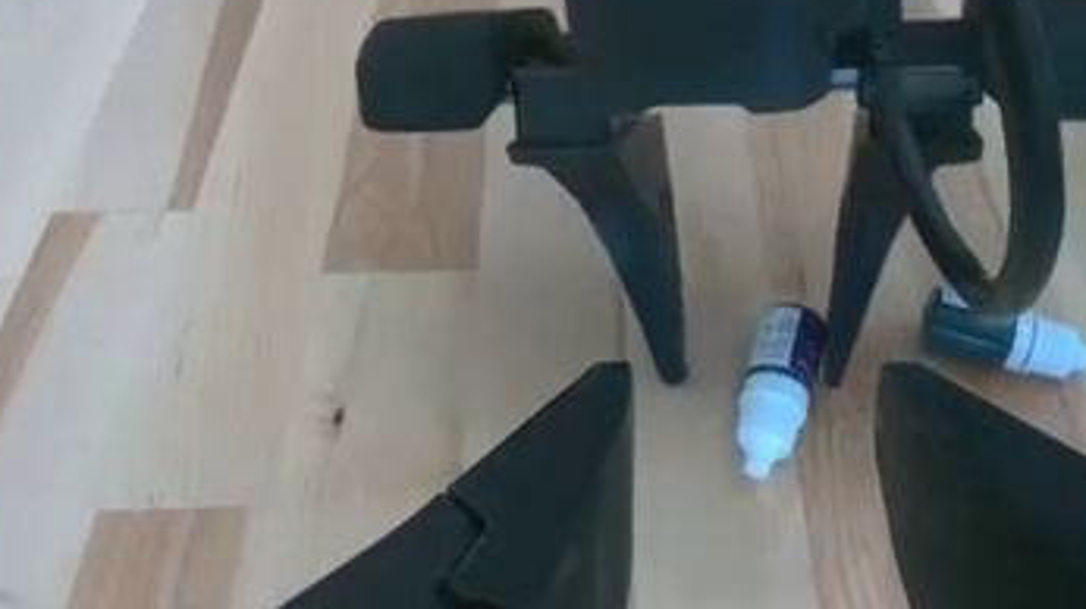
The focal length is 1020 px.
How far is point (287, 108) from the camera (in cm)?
35.0
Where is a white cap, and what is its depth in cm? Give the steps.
Position in the image: (770, 393)
Opposite edges: (765, 480), (776, 373)
Span in the image = √((776 - 765)² + (480 - 373)²) = 108 px
Real span ≈ 2.7 cm
Distance = focal length × real span / span in the image = 1020 × 2.7 / 108 = 25.5 cm
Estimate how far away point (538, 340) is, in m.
0.291
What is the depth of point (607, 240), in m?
0.273
